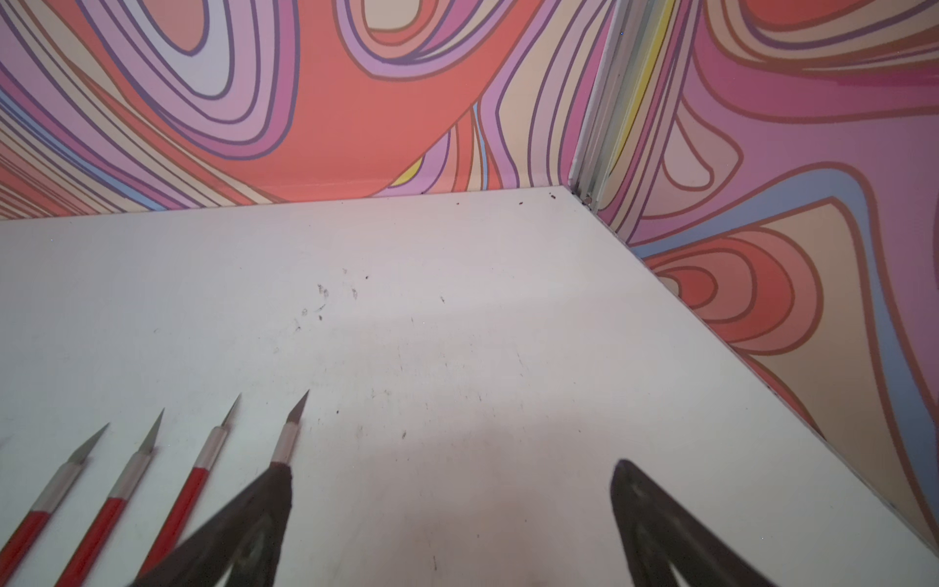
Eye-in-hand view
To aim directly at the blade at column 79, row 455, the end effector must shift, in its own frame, down.
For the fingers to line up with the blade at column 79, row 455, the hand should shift 20.3cm left.
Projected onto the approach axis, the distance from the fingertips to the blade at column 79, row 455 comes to 5.8cm.
